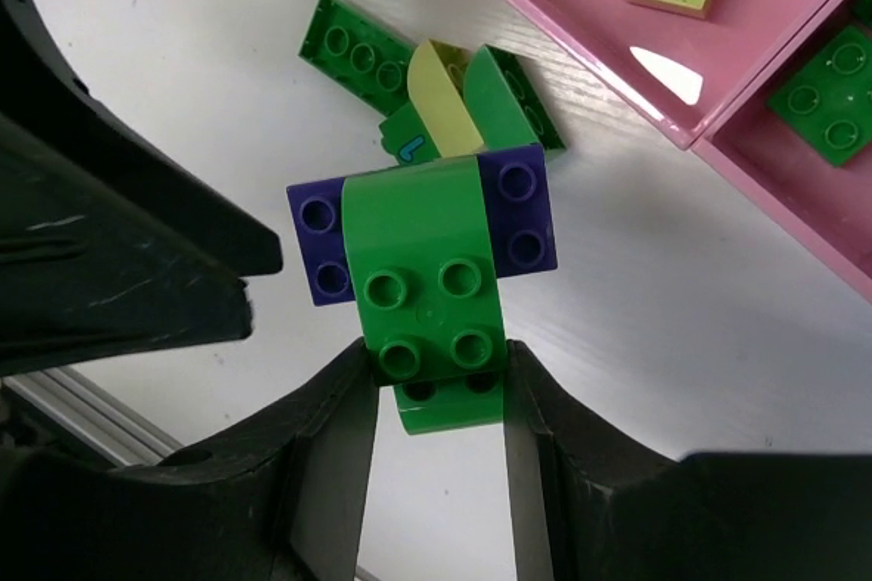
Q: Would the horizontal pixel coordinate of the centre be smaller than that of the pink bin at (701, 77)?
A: Yes.
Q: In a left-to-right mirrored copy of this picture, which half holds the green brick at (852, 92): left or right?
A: Left.
